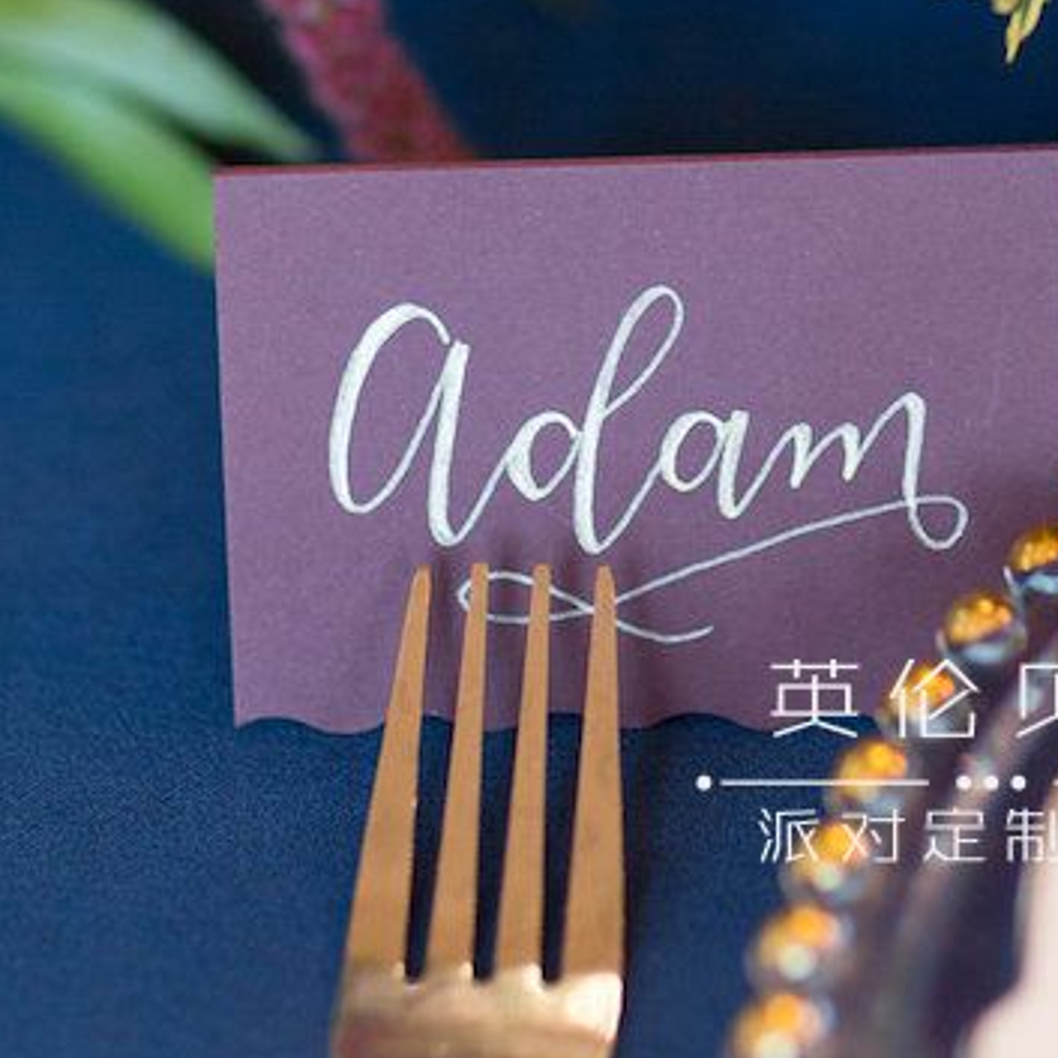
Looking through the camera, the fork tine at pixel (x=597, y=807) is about four hundred forty-six millimetres away.
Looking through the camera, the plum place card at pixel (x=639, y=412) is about four hundred sixty-four millimetres away.
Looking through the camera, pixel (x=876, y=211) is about four hundred sixty millimetres away.
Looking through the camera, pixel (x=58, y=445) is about five hundred twelve millimetres away.
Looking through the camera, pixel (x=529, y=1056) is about four hundred twenty-eight millimetres away.
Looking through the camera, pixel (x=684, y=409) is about four hundred sixty-four millimetres away.
